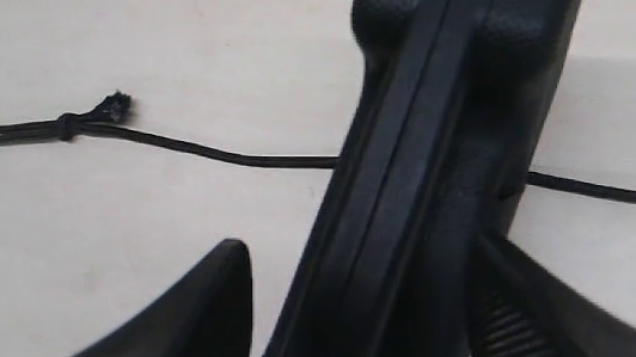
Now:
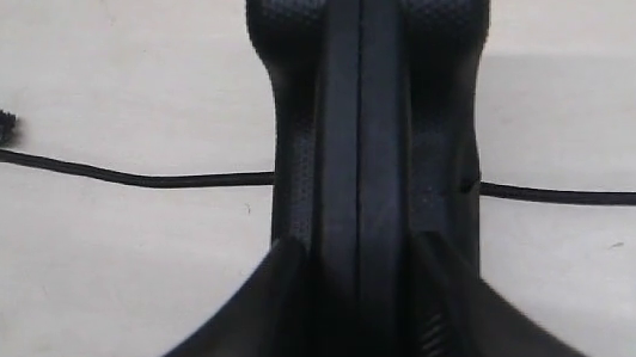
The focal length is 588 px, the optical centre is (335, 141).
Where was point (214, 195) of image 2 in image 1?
[287, 176]
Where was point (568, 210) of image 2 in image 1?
[617, 210]
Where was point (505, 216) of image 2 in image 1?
[554, 212]
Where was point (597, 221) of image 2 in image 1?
out of view
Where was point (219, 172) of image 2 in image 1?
[292, 156]
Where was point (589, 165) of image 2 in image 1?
out of view
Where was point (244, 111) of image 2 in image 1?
[317, 102]
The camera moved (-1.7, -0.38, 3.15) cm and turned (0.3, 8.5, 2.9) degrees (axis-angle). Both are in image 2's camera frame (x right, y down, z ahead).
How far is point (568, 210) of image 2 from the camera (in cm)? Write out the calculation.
Same point in image 1: (617, 210)
Lens distortion: small
Corrected for the turn = (617, 210) rotated by (-0.3, -8.5, -2.9) degrees = (519, 198)
Parallax in x = 519 − 568 = -49 px
Pixels from centre = 519 − 335 = 184 px
Depth = (focal length × move right − pixels from centre × move ahead) / parallax = (588 × (-1.7) − 184 × 3.15) / (-49) = (-999.6 − 579.6) / (-49) = -1579.2 / (-49) = 32.2 cm
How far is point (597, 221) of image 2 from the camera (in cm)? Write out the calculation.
Same point in image 1: out of view, so can't triangulate
Depth by eye ≈ 31.1 cm
